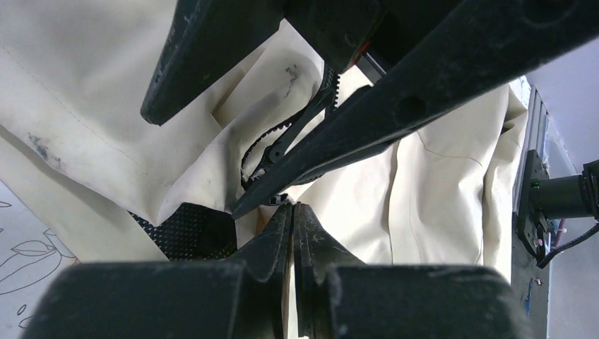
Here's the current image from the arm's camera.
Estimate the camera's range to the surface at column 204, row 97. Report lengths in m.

0.161 m.

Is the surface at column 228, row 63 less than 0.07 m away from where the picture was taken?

No.

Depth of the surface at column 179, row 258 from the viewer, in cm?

15.6 cm.

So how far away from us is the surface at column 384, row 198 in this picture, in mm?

258 mm.

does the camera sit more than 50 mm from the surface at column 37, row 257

Yes.

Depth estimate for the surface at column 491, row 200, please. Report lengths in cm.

27.5 cm.

